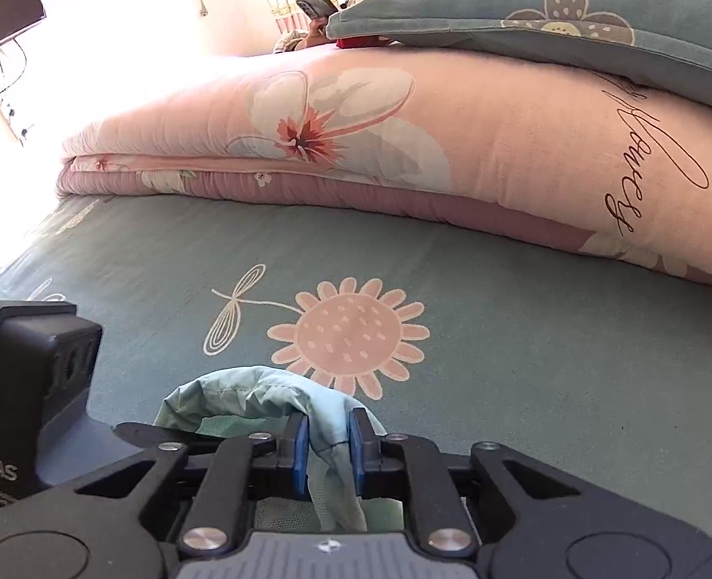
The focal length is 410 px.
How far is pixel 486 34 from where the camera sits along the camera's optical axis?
36.9 centimetres

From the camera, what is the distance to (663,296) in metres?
0.33

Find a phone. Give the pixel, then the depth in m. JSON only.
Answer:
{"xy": [316, 7], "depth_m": 0.600}

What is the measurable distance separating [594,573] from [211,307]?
1.462ft

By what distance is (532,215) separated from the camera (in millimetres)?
365

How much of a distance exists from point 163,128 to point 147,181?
176 millimetres

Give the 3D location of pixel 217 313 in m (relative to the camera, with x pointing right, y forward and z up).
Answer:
(-0.149, 0.432, -0.025)

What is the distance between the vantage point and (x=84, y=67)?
133.7 centimetres

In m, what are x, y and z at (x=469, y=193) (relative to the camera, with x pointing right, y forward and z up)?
(0.107, 0.377, 0.092)

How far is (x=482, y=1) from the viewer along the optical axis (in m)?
0.36

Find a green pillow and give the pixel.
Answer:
(593,13)

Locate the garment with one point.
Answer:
[253, 391]

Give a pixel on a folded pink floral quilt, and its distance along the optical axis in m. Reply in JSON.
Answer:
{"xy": [398, 135], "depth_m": 0.378}

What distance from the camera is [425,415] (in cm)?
30.0

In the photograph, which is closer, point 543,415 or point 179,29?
point 543,415

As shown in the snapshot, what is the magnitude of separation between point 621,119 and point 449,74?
168 millimetres

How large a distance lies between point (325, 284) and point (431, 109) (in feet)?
0.68

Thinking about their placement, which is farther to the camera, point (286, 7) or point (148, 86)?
point (286, 7)

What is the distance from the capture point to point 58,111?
1.29 meters

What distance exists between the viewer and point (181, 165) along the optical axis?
64.0 cm

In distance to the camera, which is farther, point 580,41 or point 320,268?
point 320,268
